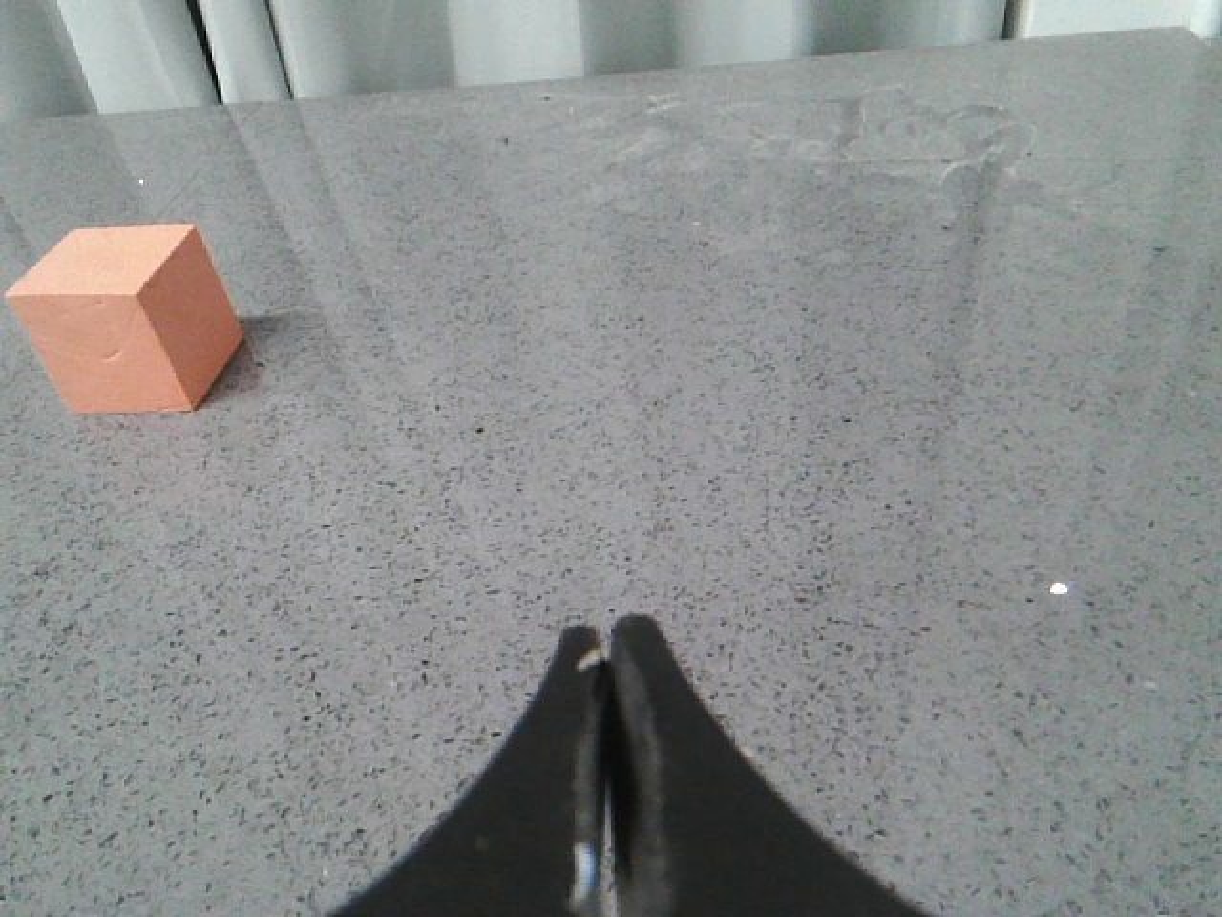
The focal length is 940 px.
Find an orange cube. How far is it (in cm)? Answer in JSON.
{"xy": [126, 314], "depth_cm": 38.8}
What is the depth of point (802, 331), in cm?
42.2
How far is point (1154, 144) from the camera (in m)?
0.529
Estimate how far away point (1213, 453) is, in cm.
34.0
